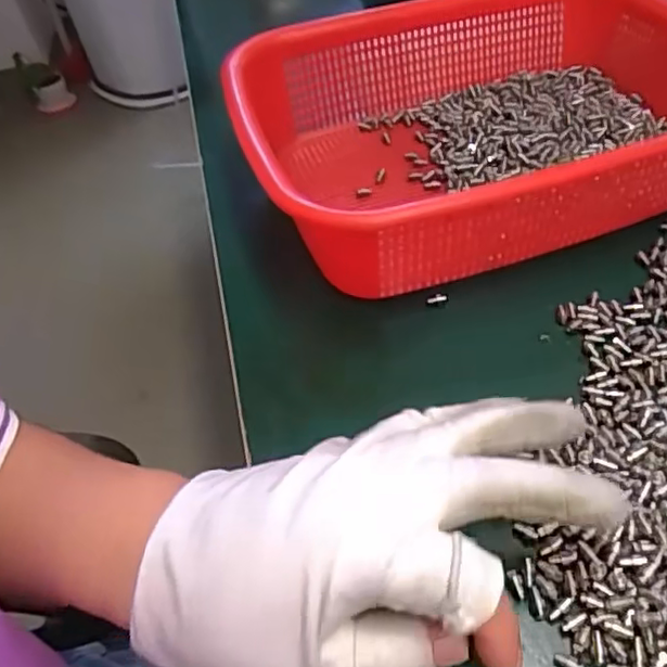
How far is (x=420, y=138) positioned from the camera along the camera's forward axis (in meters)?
0.433

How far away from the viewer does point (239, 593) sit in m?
0.210

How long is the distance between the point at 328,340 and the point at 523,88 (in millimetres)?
246

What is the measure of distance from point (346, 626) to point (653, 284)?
226mm

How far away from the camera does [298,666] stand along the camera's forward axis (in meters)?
0.204

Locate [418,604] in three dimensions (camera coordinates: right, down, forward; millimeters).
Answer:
(26, 79, 200)

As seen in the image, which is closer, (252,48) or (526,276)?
(526,276)

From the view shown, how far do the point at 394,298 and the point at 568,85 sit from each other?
23.8 centimetres

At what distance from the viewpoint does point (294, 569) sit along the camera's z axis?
20.3cm

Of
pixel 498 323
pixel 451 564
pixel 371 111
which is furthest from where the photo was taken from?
pixel 371 111

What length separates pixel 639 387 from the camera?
0.284 m

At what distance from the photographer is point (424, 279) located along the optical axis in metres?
0.336

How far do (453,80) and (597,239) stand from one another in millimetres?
184

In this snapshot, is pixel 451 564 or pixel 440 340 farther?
pixel 440 340

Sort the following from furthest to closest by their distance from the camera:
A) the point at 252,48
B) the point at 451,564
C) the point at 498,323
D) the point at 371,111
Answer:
the point at 371,111 → the point at 252,48 → the point at 498,323 → the point at 451,564

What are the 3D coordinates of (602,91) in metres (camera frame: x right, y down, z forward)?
(0.193, -0.174, 0.436)

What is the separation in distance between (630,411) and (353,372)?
0.131 metres

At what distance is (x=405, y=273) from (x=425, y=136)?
0.151 metres

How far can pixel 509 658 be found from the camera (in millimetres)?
210

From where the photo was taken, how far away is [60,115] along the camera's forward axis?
253.4 cm

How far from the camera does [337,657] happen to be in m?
0.208

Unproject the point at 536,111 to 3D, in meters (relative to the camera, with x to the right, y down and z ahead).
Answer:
(0.141, -0.155, 0.429)

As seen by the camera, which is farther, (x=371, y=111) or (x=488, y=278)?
(x=371, y=111)
